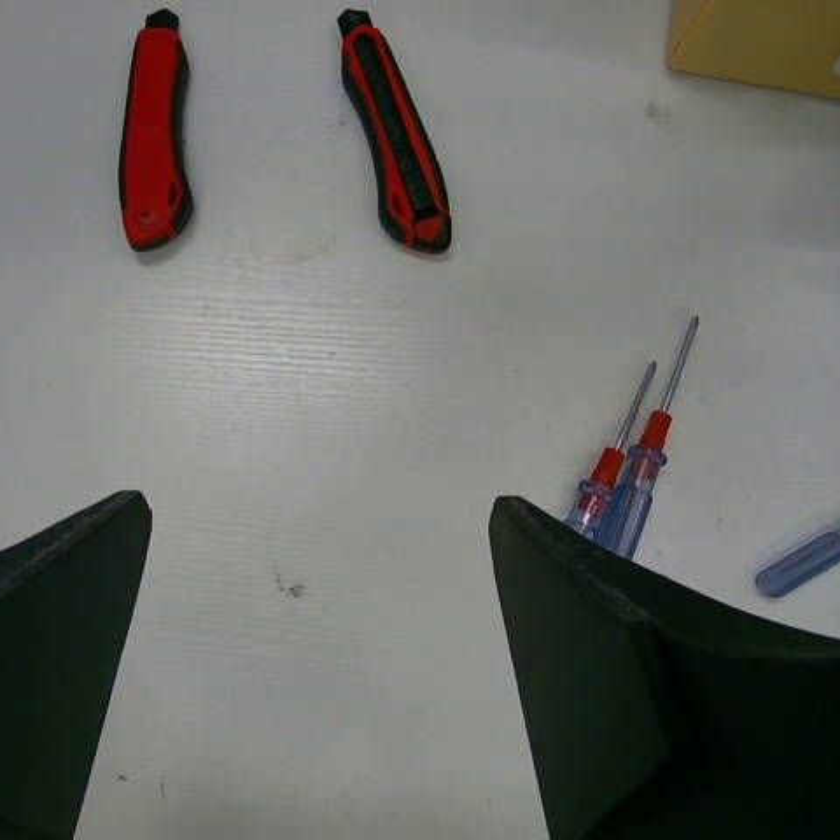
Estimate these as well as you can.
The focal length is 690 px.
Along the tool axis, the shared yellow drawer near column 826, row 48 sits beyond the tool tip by 317 mm.
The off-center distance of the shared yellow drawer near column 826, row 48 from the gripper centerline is 269 mm right.
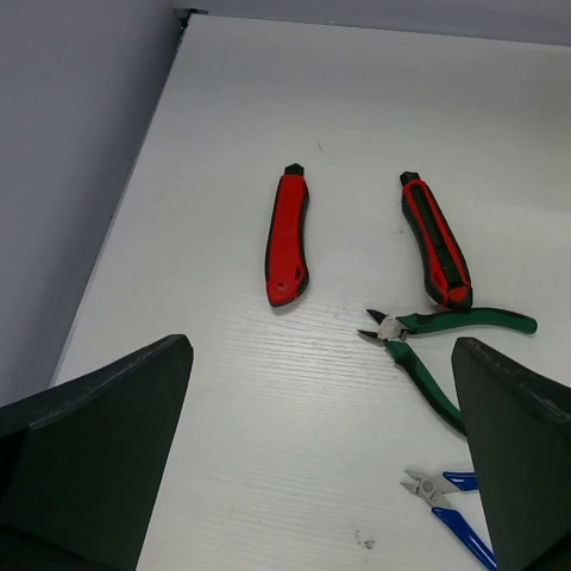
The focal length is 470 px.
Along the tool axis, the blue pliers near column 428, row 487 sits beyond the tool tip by 31 mm.
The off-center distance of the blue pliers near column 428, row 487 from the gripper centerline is 77 mm right.
